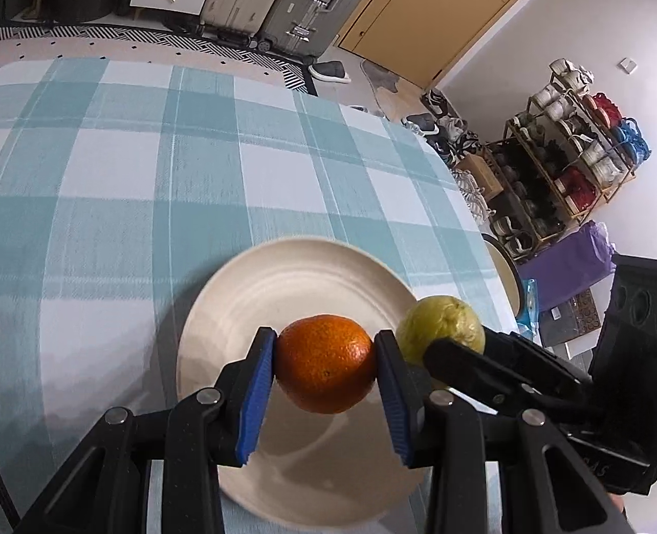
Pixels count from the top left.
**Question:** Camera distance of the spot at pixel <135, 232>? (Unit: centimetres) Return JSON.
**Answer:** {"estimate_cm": 19.9}

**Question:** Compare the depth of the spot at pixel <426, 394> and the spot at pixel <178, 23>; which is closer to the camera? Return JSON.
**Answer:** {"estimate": "spot at pixel <426, 394>"}

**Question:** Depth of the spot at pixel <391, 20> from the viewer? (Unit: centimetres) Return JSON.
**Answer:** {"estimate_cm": 172.8}

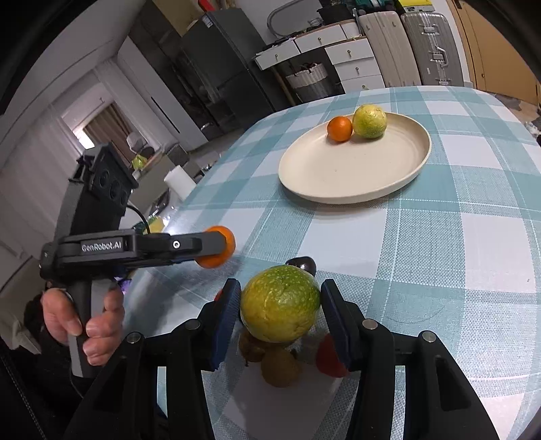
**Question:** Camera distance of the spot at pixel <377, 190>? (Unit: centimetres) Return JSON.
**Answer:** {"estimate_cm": 17.1}

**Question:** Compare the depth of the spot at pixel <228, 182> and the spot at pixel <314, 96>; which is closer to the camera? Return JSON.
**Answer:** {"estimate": "spot at pixel <228, 182>"}

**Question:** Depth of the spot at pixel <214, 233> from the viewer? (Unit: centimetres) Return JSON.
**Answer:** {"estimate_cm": 15.6}

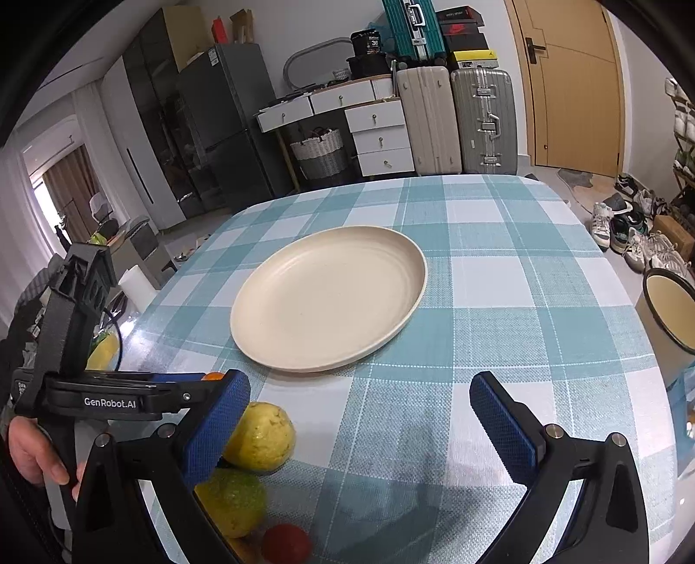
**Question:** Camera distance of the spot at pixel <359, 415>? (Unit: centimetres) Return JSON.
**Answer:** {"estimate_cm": 17.5}

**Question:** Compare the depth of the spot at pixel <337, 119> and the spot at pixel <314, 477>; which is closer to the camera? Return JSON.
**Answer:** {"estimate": "spot at pixel <314, 477>"}

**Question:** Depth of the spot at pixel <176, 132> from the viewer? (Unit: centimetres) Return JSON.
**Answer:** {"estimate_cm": 192.5}

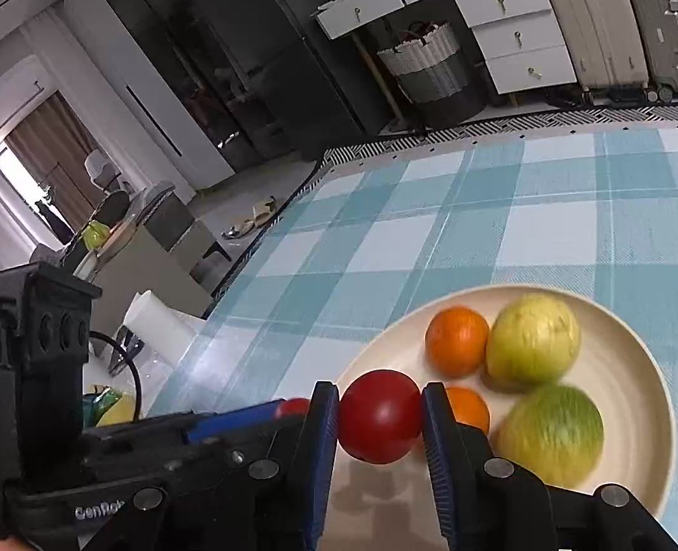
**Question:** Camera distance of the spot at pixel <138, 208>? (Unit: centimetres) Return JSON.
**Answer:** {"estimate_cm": 155.3}

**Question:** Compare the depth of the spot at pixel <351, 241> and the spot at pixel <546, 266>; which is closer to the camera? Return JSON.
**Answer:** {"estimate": "spot at pixel <546, 266>"}

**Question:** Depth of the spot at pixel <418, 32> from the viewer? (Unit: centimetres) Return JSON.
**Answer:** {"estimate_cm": 152.5}

